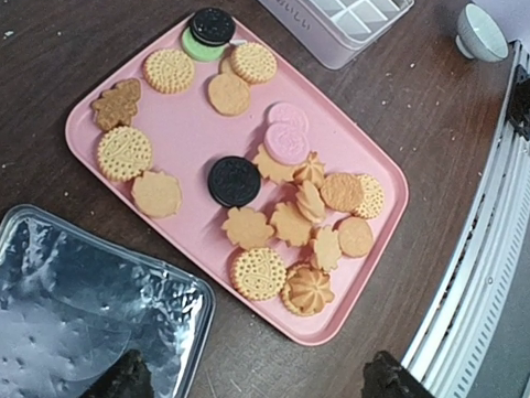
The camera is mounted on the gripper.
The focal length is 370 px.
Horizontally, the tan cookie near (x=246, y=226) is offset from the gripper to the left.
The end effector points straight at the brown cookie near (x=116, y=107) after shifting 12.3 centimetres to the left and 1.9 centimetres up.
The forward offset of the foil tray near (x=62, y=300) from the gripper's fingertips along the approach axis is 12.8 centimetres.
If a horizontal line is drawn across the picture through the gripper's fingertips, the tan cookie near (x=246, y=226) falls above it.
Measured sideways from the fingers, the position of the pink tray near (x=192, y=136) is 6.0 centimetres to the left.
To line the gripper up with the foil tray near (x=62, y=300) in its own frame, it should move 15.3 centimetres to the left and 10.4 centimetres down.
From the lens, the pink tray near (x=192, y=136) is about 33.1 centimetres away.
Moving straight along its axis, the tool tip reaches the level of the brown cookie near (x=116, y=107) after 23.8 centimetres.
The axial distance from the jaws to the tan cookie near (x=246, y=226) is 20.3 centimetres.
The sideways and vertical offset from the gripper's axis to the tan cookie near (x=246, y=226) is 1.0 centimetres to the left and 7.6 centimetres down.
